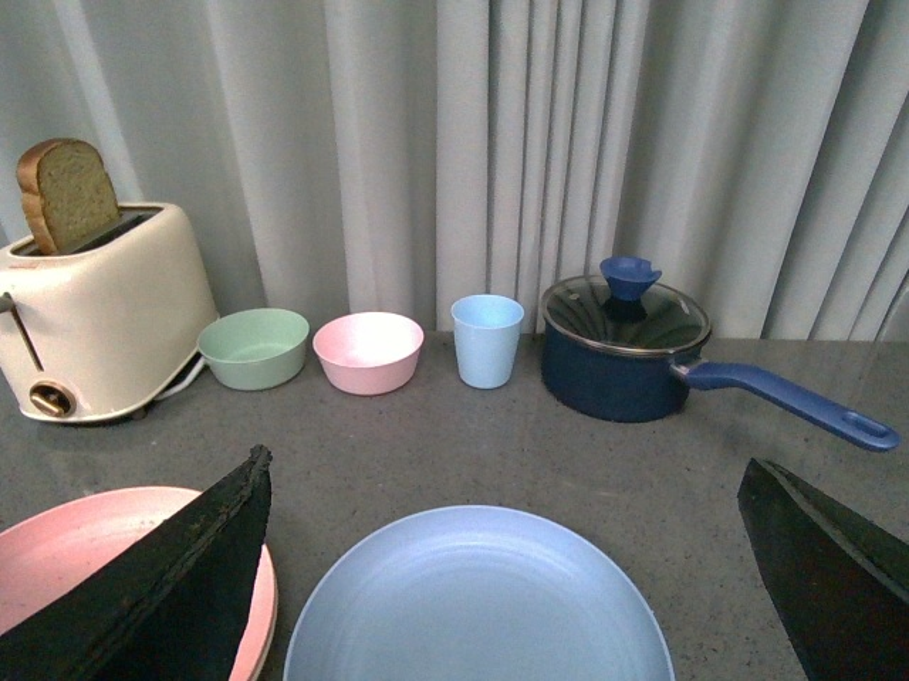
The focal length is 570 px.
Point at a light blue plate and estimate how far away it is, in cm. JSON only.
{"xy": [477, 605], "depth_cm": 37.9}
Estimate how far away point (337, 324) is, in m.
0.638
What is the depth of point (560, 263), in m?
0.660
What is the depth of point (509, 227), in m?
0.631
